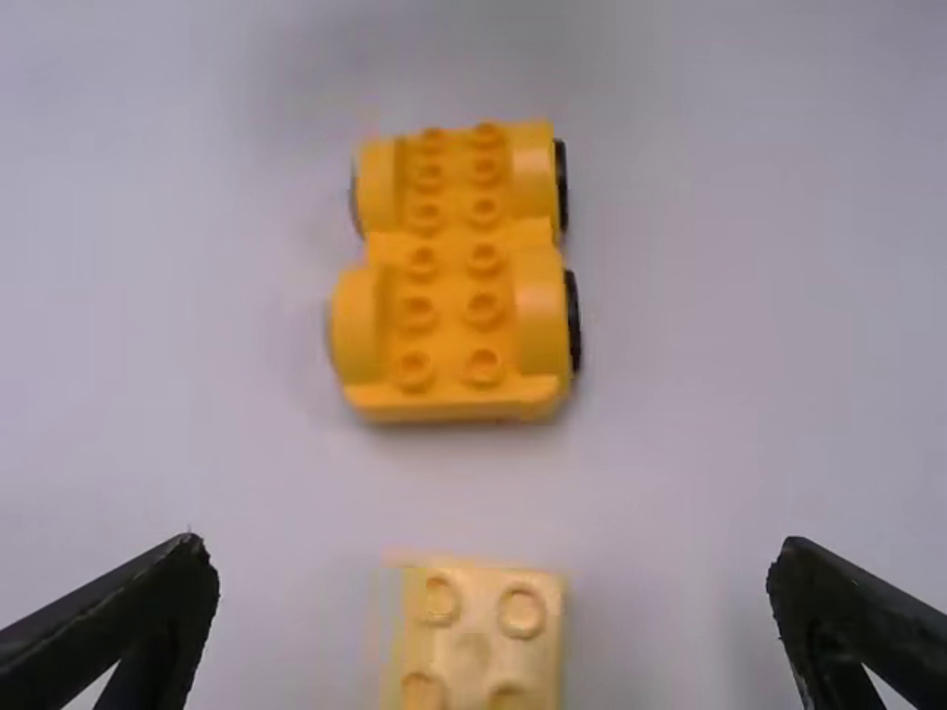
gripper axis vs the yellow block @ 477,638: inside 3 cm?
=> yep
